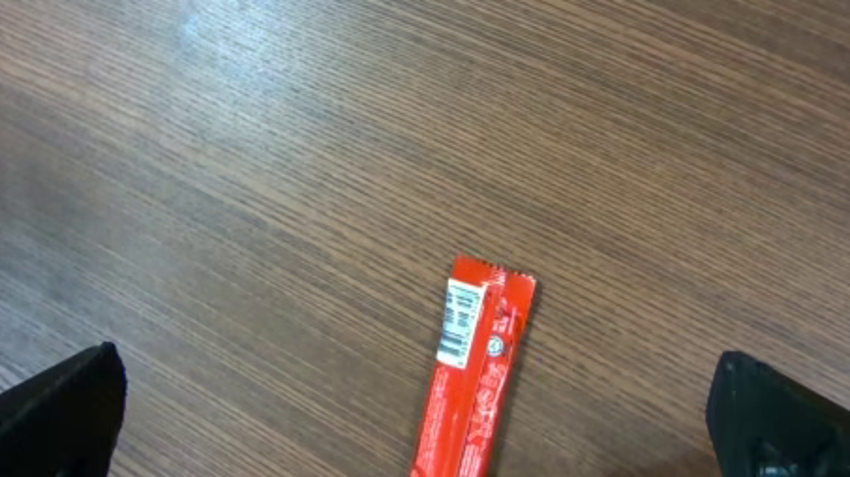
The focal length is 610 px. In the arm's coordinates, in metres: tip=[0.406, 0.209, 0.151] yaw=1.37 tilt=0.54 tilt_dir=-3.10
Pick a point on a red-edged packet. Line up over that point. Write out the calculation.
Red-edged packet: pixel (490, 292)
Spot straight below the gripper: (472, 278)
Gap right in the picture: about 0.007 m
Gap up in the picture: about -0.006 m
Picture right, in the arm's axes = (cos(yaw), sin(yaw)) = (cos(1.37), sin(1.37)) = (0.199, 0.980)
Picture up, in the arm's axes = (-sin(yaw), cos(yaw)) = (-0.980, 0.199)
Move = gap right * picture right + gap up * picture up = 0.007 * (0.199, 0.980) + (-0.006) * (-0.980, 0.199) = (0.007, 0.006) m
New position = tip + move = (0.406, 0.209) + (0.007, 0.006) = (0.413, 0.215) m
Length of the move = sqrt(0.007^2 + 0.006^2) = 0.009 m
Already lined up (within 0.02 m)? 0.009 < 0.02, so yes
